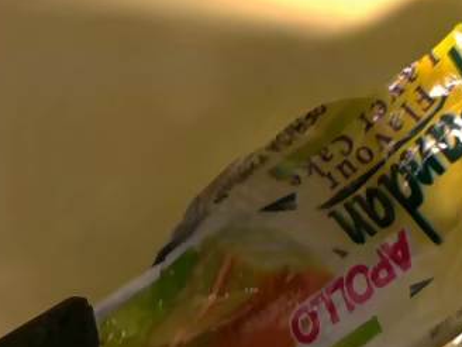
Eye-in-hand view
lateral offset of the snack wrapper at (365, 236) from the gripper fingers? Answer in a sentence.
Centering the tool tip on the snack wrapper at (365, 236) calls for a sideways translation of 18mm to the right.
